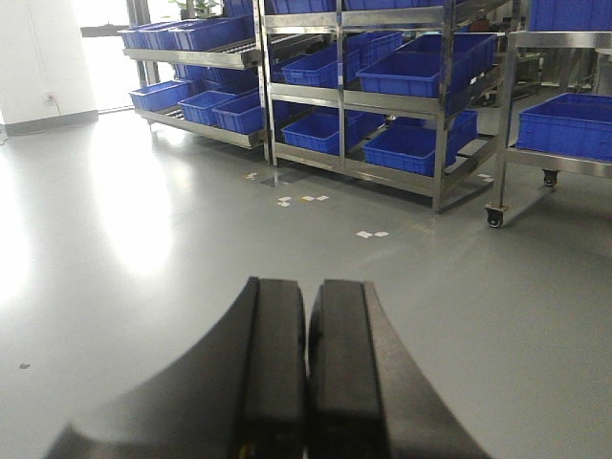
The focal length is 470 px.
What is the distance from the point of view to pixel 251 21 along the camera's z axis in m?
3.57

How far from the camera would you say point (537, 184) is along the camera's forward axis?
2.60 metres

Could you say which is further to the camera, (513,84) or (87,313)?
(513,84)

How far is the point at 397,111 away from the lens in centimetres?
233.8

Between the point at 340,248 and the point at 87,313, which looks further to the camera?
the point at 340,248

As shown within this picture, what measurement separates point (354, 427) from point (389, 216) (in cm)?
231.8

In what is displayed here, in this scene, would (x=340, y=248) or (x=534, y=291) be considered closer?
(x=534, y=291)

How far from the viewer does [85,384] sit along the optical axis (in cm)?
138.3

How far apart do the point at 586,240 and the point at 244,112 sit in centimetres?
238.3

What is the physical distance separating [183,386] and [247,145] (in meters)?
3.21

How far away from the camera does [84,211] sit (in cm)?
266.8

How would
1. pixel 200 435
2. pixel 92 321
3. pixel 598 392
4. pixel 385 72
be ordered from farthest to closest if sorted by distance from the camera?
pixel 385 72 > pixel 92 321 > pixel 598 392 > pixel 200 435

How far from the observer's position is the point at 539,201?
2378mm

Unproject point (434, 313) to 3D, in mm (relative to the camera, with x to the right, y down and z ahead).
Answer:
(470, 351, 1592)

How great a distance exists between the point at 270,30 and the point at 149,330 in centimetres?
196.6

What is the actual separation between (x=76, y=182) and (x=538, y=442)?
2978 millimetres

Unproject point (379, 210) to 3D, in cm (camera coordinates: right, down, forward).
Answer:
(43.2, 1.0, 241.5)

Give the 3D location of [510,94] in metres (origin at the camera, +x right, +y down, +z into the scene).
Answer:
(0.890, -0.475, 1.964)

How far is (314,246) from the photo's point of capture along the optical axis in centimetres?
209.6

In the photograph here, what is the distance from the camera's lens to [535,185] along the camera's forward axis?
258.6cm

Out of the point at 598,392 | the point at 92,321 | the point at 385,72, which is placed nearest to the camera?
the point at 598,392

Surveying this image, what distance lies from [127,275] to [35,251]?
0.59 meters

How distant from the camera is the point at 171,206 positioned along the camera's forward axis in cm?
266.2
